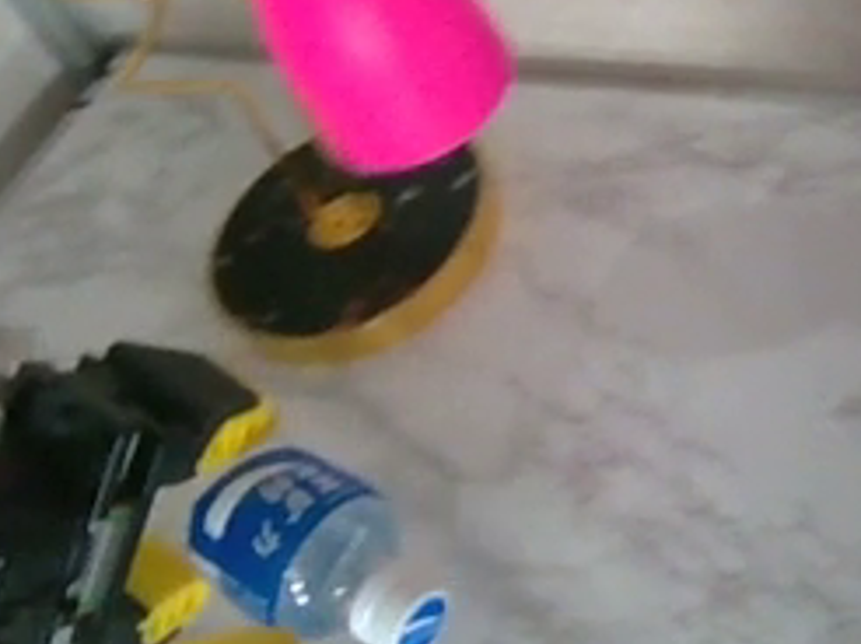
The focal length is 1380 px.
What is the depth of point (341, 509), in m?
0.49
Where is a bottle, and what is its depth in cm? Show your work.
Position in the image: (292, 533)
Edges: (204, 497), (445, 618)
Size in the image = sqrt((445 - 204)^2 + (618 - 497)^2) = 270 px
True size: about 9.8 cm
Depth = focal length * true size / size in the image = 1380 * 9.8 / 270 = 50.1 cm
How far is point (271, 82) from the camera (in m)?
0.85
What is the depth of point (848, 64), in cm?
69.9
